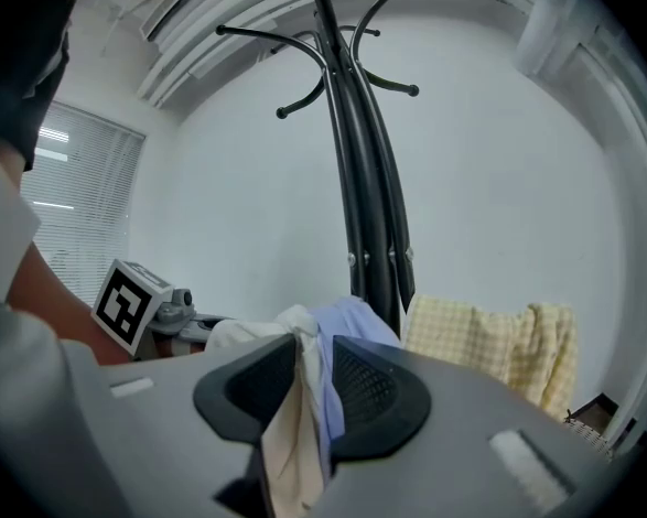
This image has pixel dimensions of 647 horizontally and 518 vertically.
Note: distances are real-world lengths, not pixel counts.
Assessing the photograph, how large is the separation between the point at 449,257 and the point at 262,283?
693mm

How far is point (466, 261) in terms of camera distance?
0.429 meters

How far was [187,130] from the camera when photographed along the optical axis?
1006mm

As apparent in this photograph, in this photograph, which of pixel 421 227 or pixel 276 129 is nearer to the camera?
pixel 421 227

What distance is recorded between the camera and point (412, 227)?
486 mm

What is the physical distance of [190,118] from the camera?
3.353 feet

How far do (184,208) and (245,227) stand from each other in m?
0.659

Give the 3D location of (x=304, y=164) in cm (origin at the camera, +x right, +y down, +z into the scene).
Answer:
(-7.4, -37.8, 60.9)

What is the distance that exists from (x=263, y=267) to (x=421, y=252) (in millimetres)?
591

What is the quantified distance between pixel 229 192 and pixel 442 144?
0.957 m

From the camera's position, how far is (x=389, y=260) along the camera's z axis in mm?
135

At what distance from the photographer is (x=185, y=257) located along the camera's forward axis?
89.3 cm

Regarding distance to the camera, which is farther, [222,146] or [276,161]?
[222,146]

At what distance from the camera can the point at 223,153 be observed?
0.789 m

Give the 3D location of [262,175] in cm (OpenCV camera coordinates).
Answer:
(-27.5, -37.8, 68.0)

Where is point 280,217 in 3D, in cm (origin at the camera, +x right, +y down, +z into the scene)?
(-17.3, -16.7, 64.6)

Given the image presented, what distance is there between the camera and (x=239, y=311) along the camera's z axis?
0.730 m

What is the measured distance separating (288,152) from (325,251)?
1.533 feet

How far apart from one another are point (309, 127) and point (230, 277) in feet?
2.564

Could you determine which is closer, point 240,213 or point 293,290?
point 293,290

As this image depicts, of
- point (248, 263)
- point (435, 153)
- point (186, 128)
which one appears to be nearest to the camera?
point (435, 153)

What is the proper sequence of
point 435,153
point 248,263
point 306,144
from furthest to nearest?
1. point 248,263
2. point 306,144
3. point 435,153

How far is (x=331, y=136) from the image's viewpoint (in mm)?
569
